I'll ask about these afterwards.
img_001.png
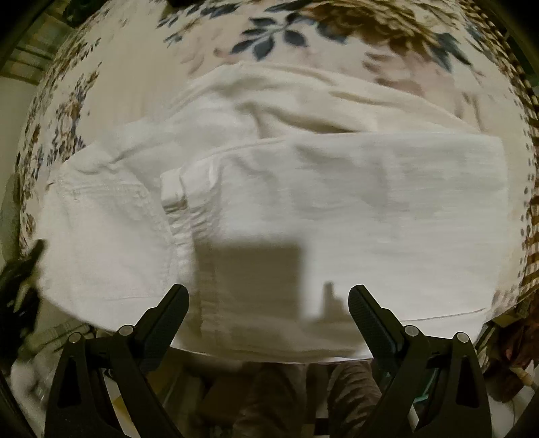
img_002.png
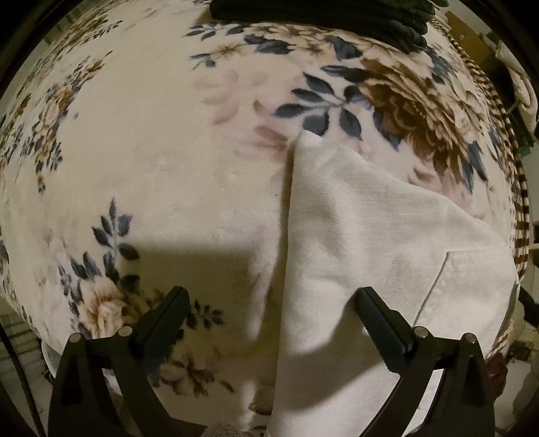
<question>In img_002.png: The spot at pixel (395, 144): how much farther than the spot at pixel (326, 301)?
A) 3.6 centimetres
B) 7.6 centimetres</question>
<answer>A</answer>
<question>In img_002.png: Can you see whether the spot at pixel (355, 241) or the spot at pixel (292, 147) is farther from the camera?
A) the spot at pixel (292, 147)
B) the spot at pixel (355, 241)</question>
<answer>A</answer>
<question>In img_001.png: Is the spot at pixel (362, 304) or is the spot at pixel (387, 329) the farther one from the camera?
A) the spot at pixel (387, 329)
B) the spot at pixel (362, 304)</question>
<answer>B</answer>
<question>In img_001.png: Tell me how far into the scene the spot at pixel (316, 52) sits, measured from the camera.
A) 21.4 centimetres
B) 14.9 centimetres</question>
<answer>A</answer>
